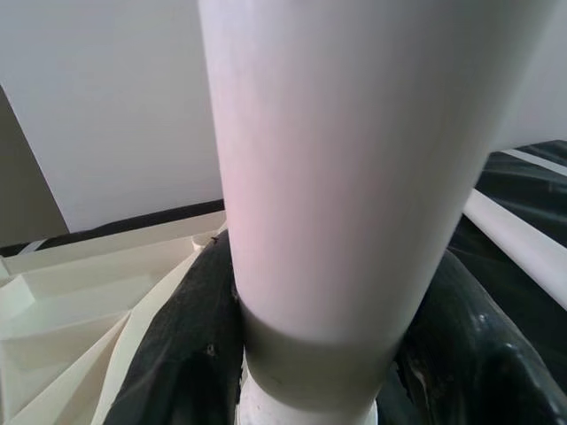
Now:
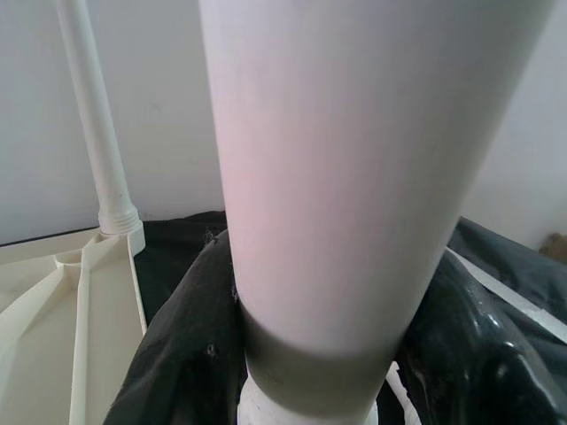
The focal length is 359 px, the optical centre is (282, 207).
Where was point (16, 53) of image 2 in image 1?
[152, 27]
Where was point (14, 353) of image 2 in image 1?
hidden
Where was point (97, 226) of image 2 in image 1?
hidden
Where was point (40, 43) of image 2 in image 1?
[171, 13]
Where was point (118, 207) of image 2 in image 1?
hidden
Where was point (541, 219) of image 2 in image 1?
out of view
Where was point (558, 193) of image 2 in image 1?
out of view
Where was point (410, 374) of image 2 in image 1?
on the gripper
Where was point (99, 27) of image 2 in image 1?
out of view
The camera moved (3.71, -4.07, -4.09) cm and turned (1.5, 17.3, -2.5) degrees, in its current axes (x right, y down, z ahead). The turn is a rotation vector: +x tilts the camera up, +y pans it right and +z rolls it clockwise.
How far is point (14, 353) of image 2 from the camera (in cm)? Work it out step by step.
Match in image 1: hidden, so can't triangulate
Depth by eye ≈ 38.9 cm
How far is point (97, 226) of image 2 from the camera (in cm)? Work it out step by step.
Match in image 1: hidden, so can't triangulate
Depth by eye ≈ 51.7 cm
